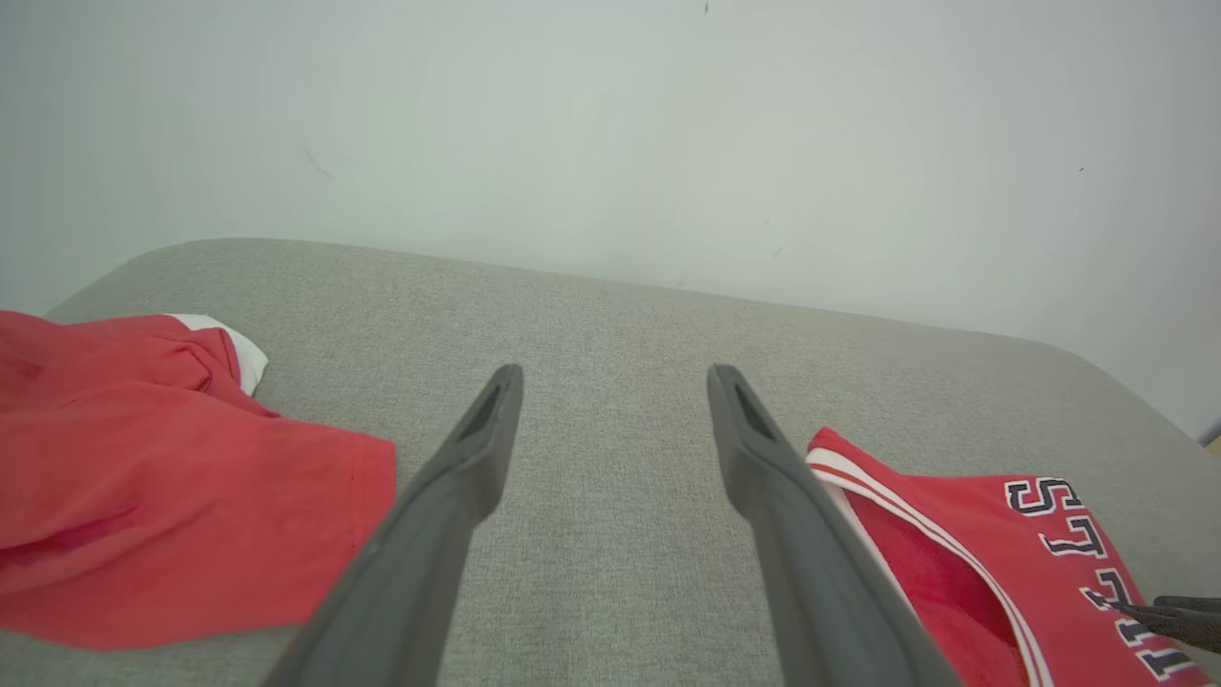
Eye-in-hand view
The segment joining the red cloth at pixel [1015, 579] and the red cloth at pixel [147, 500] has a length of 14.6 in.
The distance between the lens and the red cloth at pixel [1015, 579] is 8.6 in.
